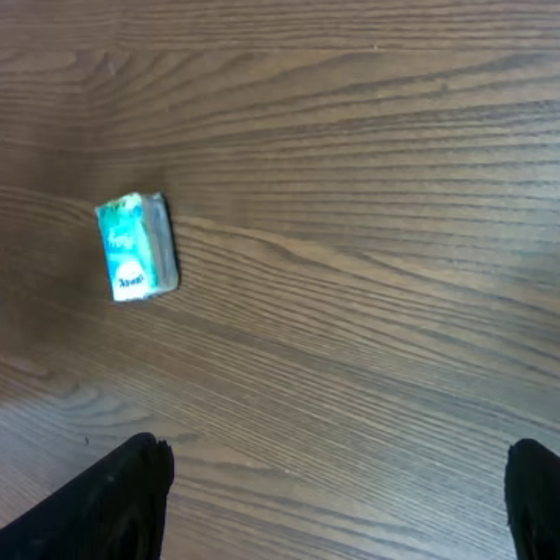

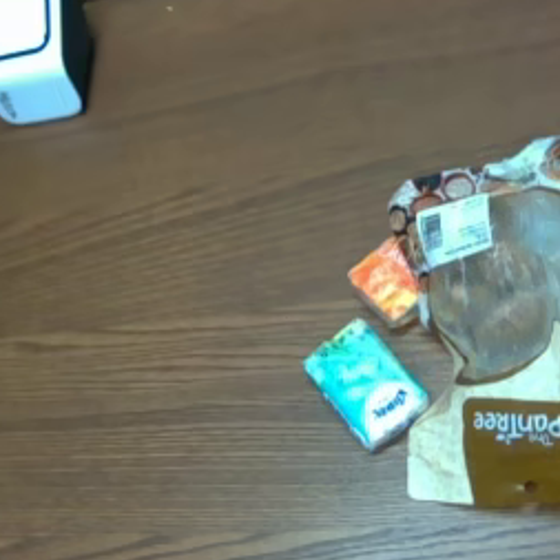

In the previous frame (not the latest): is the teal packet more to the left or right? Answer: left
